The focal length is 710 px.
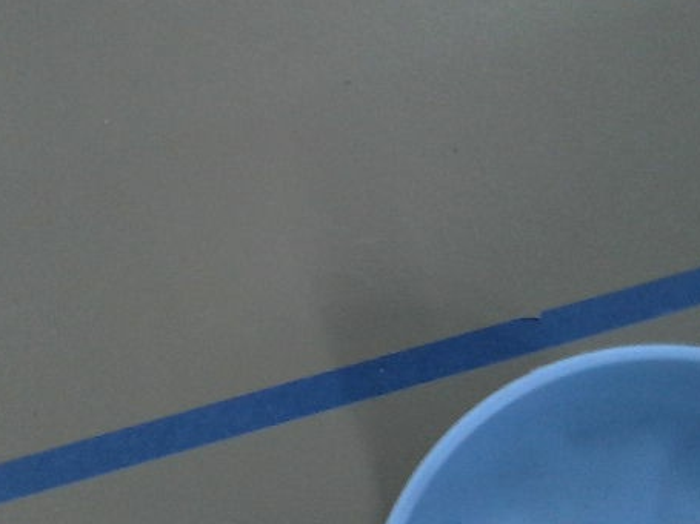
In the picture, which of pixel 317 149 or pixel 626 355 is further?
pixel 317 149

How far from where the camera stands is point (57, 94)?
0.20m

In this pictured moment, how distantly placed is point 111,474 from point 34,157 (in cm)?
8.9

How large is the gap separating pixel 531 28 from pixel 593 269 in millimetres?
72

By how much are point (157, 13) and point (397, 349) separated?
0.383 ft

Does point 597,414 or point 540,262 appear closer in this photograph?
point 597,414

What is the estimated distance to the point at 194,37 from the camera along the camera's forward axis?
0.663ft

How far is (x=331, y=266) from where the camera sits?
0.646 feet

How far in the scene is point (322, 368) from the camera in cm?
19.2

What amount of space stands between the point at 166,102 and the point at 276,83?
3.1cm

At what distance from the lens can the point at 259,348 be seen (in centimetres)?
19.1

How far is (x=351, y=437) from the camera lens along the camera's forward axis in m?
0.19

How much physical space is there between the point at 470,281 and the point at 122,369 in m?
0.10

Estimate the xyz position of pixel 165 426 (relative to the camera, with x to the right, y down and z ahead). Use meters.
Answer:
(-0.049, 0.044, 0.186)

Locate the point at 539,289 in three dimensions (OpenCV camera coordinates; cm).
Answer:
(5.2, 0.8, 20.2)

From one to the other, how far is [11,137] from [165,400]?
8.4 cm

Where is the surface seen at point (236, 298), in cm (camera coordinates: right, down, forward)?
(-3.1, 1.0, 19.3)

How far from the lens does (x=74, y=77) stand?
0.646 feet

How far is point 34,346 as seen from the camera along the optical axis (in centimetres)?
18.5

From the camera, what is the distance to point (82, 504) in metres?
0.18

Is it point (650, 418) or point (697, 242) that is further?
point (697, 242)
